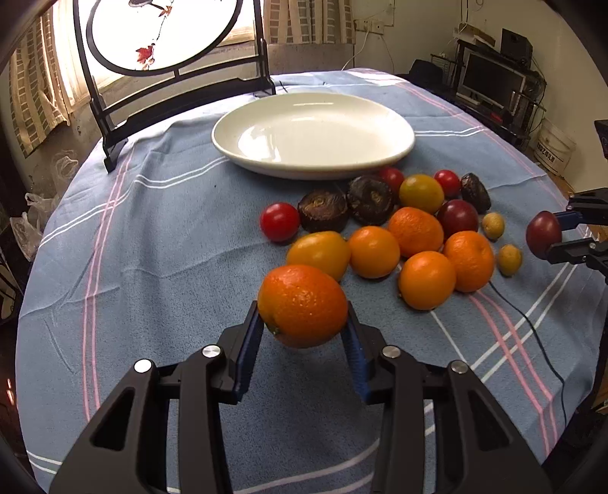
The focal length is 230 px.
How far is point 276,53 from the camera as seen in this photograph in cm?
81.8

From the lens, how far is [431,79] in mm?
864

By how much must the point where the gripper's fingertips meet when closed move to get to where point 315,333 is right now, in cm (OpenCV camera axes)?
(0.6, -0.1, -3.9)

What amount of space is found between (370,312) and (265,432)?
9.7 centimetres

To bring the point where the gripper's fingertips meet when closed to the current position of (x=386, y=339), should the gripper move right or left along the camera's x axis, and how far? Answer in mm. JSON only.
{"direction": "right", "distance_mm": 53}

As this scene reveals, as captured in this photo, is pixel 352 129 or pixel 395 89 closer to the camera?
pixel 352 129

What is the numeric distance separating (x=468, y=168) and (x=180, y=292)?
0.368 meters

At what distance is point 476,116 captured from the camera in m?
0.702

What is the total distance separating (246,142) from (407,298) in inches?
10.19

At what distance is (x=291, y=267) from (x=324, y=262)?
0.034 metres

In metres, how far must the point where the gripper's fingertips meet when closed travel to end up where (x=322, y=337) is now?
0.038

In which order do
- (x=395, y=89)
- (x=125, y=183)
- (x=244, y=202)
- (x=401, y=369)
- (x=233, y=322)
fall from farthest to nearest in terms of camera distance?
(x=395, y=89) > (x=125, y=183) > (x=244, y=202) > (x=233, y=322) > (x=401, y=369)

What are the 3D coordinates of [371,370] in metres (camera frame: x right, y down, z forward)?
(0.025, 0.042, 0.071)

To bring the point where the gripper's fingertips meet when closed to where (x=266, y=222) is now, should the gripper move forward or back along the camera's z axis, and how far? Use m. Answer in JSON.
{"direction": "forward", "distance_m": 0.039}

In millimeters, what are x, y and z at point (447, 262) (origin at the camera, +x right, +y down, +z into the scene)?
(92, 8, 127)

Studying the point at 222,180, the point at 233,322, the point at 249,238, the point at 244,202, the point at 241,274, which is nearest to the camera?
the point at 233,322

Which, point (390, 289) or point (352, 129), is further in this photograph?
point (352, 129)

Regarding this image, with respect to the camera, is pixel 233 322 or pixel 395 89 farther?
pixel 395 89

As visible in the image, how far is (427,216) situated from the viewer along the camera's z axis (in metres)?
0.152

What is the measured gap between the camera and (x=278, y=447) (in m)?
0.090

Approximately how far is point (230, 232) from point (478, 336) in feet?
0.680

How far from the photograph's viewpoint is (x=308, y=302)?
92mm

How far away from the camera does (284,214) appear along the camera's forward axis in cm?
17.1

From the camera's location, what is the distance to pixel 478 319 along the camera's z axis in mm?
128

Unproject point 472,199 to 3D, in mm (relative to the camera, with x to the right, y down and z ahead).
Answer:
(175, -52, 187)

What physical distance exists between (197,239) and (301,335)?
13.4 cm

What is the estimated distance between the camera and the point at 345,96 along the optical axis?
32.3cm
